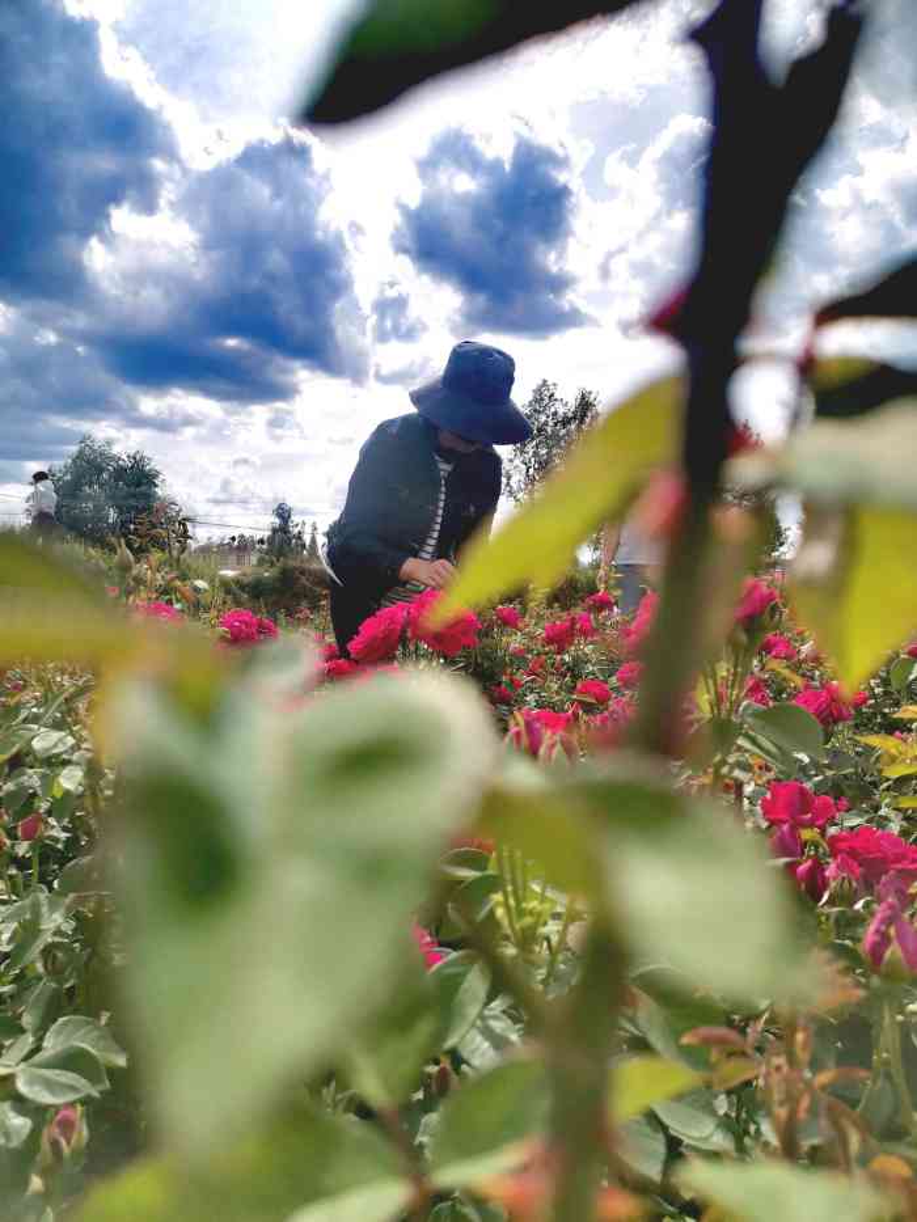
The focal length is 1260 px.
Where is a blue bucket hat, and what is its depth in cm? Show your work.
Position in the image: (474, 397)
Edge pixels: (443, 371), (528, 438)
Size in the image = √((528 − 443)² + (438 − 371)²) = 108 px
True size ≈ 28.2 cm
Depth = focal length × true size / size in the image = 1260 × 28.2 / 108 = 329.0 cm
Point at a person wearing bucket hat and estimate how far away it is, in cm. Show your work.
Position in the image: (422, 486)
Edge pixels: (338, 646), (503, 352)
Size in the image = √((503 − 338)² + (646 − 352)²) = 337 px
True size ≈ 88.3 cm
Depth = focal length × true size / size in the image = 1260 × 88.3 / 337 = 330.1 cm
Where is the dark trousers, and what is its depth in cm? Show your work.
Position in the image: (347, 613)
Edge pixels: (345, 656), (350, 588)
Size in the image = √((350 − 345)² + (656 − 588)²) = 68 px
True size ≈ 18.6 cm
Depth = focal length × true size / size in the image = 1260 × 18.6 / 68 = 344.6 cm
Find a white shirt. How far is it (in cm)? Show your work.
Position in the image: (429, 542)
Edge pixels: (402, 601), (452, 464)
Size in the image = √((452 − 402)² + (601 − 464)²) = 146 px
True size ≈ 36.4 cm
Depth = focal length × true size / size in the image = 1260 × 36.4 / 146 = 314.1 cm
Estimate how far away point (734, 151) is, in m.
1.036
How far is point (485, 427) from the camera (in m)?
3.273
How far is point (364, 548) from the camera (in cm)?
319.2
